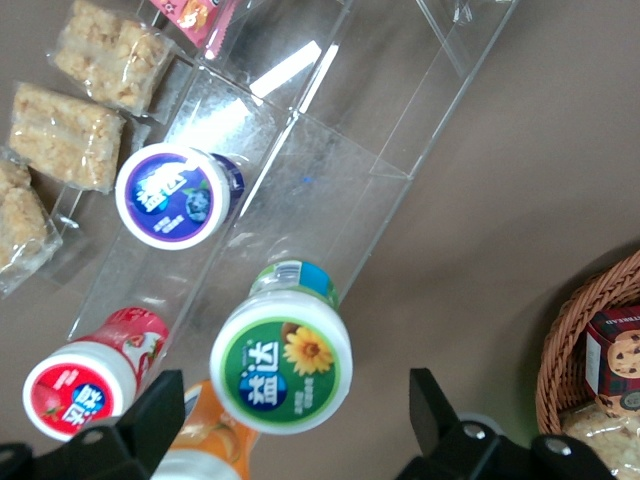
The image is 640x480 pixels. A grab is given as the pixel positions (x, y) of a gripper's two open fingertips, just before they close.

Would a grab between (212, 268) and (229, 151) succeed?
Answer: No

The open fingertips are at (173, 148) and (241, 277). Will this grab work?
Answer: No

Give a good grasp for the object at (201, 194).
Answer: [[185, 267], [186, 116]]

